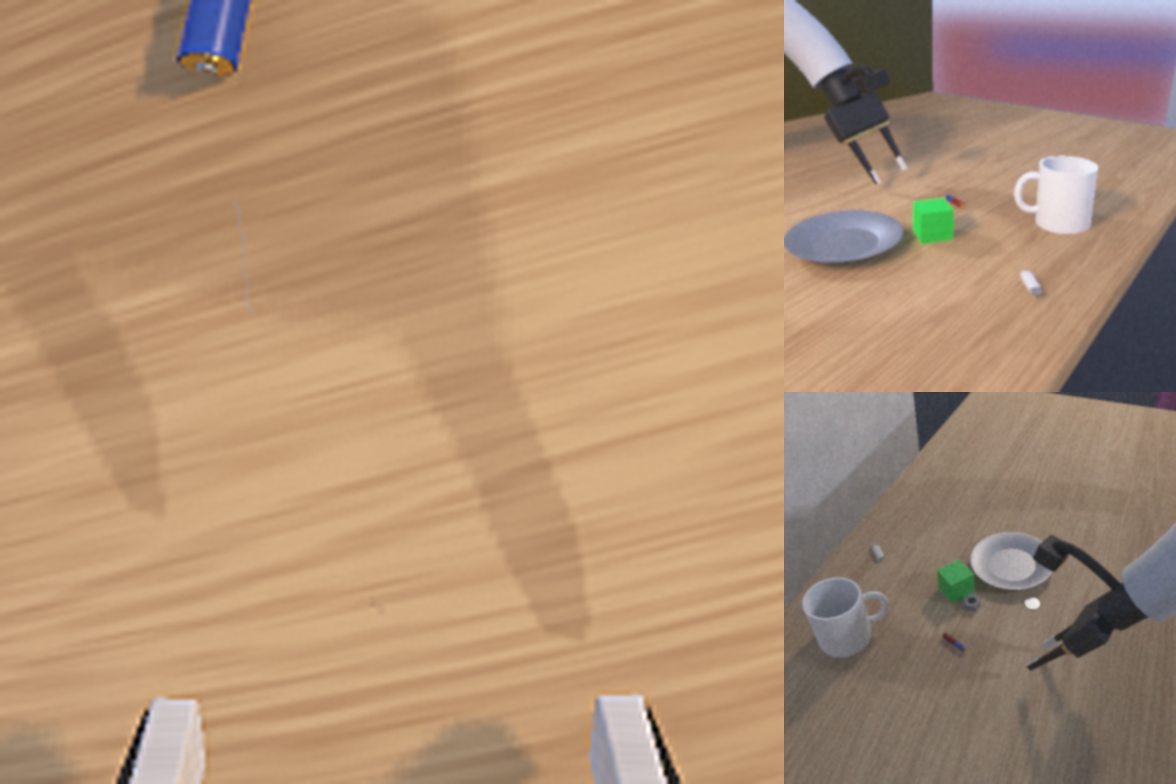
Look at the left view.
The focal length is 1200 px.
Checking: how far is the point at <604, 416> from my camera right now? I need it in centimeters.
About 17.9 cm.

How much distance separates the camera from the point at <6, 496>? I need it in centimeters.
About 20.0 cm.

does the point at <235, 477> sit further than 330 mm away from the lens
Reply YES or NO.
NO.

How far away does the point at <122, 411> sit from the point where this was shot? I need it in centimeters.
About 19.8 cm.

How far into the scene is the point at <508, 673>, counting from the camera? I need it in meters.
About 0.176 m.

